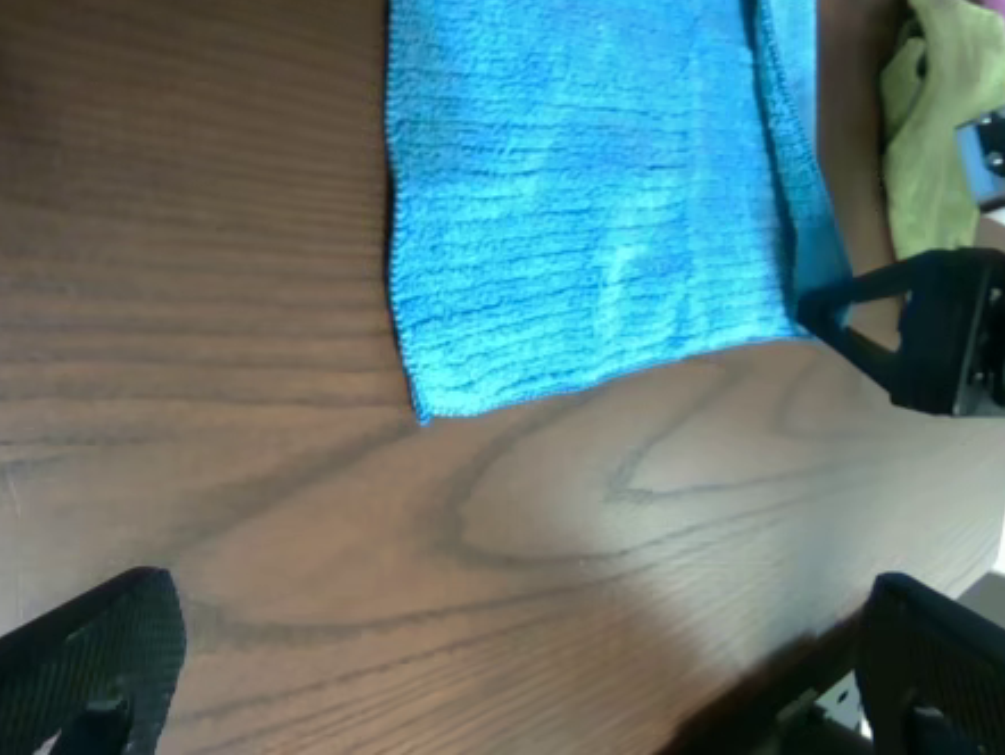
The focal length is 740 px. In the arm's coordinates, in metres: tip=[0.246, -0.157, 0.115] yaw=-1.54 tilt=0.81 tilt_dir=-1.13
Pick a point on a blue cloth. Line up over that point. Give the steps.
Blue cloth: at (615, 235)
Where the gripper would land: (155, 418)
Offset right in the picture ≈ 0.171 m
Offset up in the picture ≈ 0.046 m
Picture right, in the arm's axes = (cos(yaw), sin(yaw)) = (cos(-1.54), sin(-1.54)) = (0.031, -1.000)
Picture up, in the arm's axes = (-sin(yaw), cos(yaw)) = (1.000, 0.031)
Move = offset right · picture right + offset up · picture up = 0.171 · (0.031, -1.000) + 0.046 · (1.000, 0.031) = (0.051, -0.170) m
Goal = tip + move = (0.246, -0.157) + (0.051, -0.170) = (0.297, -0.327) m
Length of the move = √(0.051² + (-0.170)²) = 0.177 m
Lined up before moving (within 0.02 m)? 0.177 ≥ 0.02, so no
